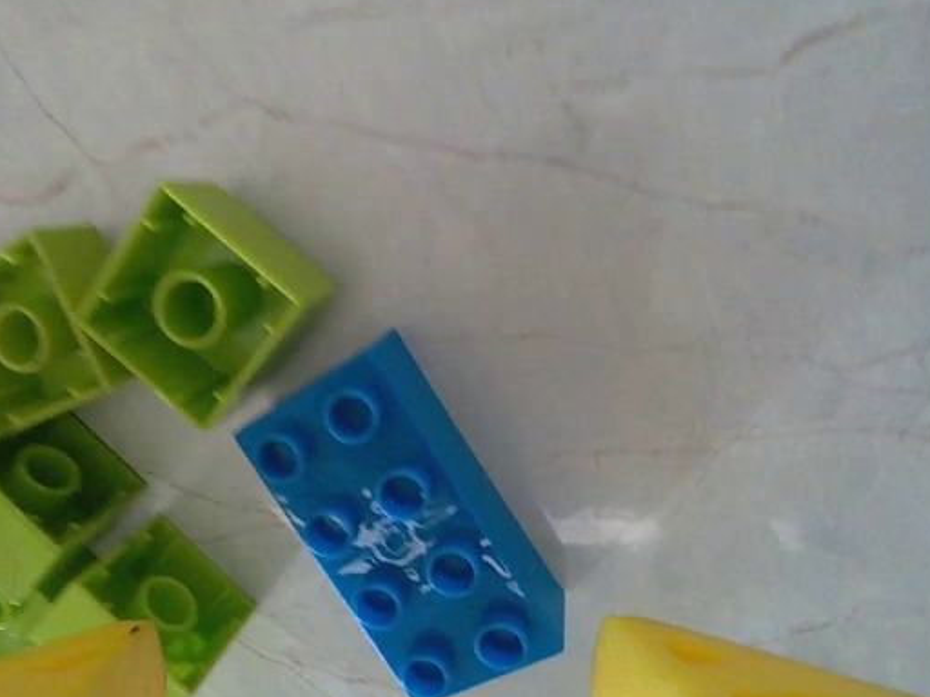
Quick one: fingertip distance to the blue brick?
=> I estimate 3.6 cm.
